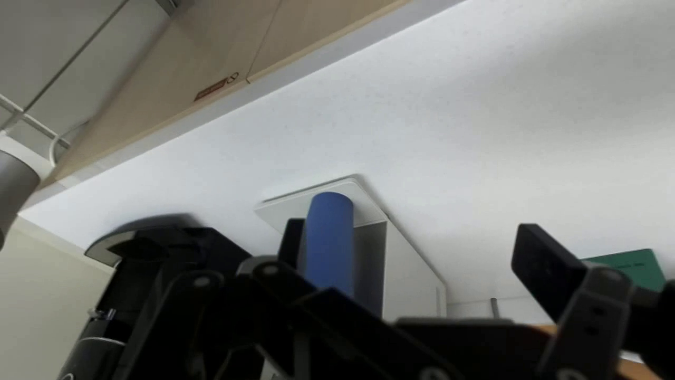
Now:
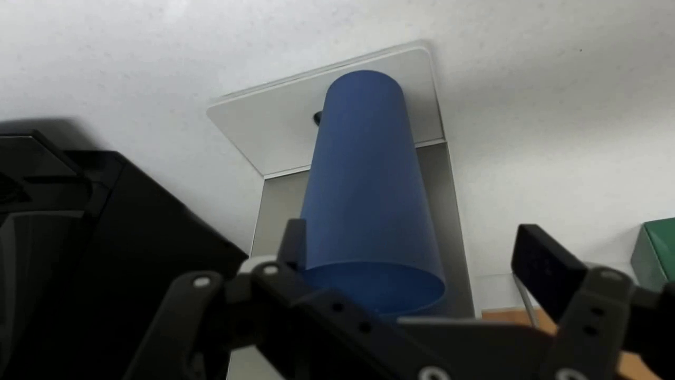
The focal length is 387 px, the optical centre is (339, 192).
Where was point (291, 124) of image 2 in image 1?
[298, 215]
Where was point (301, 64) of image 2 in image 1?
[299, 186]
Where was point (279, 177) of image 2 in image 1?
hidden
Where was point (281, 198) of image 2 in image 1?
hidden
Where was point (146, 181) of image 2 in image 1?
[228, 243]
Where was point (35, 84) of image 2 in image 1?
[173, 199]
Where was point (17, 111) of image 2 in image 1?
[163, 211]
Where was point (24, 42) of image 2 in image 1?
[169, 184]
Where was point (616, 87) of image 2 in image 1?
[478, 188]
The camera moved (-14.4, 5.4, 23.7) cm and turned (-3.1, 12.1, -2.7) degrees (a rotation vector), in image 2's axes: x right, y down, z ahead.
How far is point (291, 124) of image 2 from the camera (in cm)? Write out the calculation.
Same point in image 1: (298, 215)
Lens distortion: small
Without the rotation = (298, 215) rotated by (3.1, -12.1, 2.7) degrees = (212, 191)
Disparity in x = 212 − 291 = -79 px
Pixels from centre = 212 − 339 = -127 px
Depth = (focal length × move right − pixels from centre × move ahead) ÷ disparity = (387 × (-14.4) − (-127) × 23.7) ÷ (-79) = (-5572.8 − (-3009.9)) ÷ (-79) = -2562.9 ÷ (-79) = 32.4 cm
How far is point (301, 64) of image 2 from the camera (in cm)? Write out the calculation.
Same point in image 1: (299, 186)
Lens distortion: small
Without the rotation = (299, 186) rotated by (3.1, -12.1, 2.7) degrees = (214, 160)
Disparity in y = 160 − 64 = 96 px
Pixels from centre = 160 − 192 = -32 px
Depth = (focal length × move down − pixels from centre × move ahead) ÷ disparity = (387 × 5.4 − (-32) × 23.7) ÷ 96 = (2089.8 − (-758.4)) ÷ 96 = 2848.2 ÷ 96 = 29.7 cm
